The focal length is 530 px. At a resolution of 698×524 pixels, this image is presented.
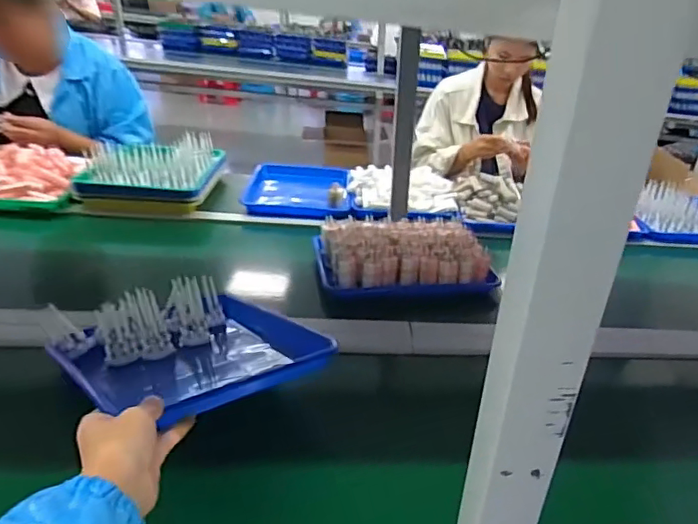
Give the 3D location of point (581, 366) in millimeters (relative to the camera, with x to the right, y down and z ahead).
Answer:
(123, 56, 259)

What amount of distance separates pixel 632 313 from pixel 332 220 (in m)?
1.78

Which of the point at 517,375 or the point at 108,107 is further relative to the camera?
the point at 108,107

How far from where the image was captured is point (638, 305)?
2.17 meters

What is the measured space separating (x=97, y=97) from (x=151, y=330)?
37.50 inches

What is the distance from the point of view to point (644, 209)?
1.28 meters

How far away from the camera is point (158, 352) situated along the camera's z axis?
2.332 feet

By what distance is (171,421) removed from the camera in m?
0.54

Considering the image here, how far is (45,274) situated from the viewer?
1574 millimetres

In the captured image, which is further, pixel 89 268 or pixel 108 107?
pixel 89 268

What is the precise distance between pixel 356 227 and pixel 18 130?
81.3 cm

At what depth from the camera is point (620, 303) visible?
7.297 ft

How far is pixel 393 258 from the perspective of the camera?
0.92 metres

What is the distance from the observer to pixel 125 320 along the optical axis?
720 mm

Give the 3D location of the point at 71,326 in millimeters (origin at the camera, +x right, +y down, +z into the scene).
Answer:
(-345, 88, 744)

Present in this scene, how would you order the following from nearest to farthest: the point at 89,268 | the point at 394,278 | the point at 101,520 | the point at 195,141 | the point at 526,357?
the point at 526,357, the point at 101,520, the point at 394,278, the point at 195,141, the point at 89,268

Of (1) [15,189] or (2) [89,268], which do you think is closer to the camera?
(1) [15,189]

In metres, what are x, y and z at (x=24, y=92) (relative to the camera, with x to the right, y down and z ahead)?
(-0.746, -0.390, 1.452)

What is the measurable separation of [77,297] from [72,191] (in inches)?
22.02

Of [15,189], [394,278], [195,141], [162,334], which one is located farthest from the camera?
[195,141]

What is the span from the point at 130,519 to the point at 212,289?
0.45 m

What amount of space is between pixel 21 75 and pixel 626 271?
6.859ft

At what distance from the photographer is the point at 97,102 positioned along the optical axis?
1.47 metres
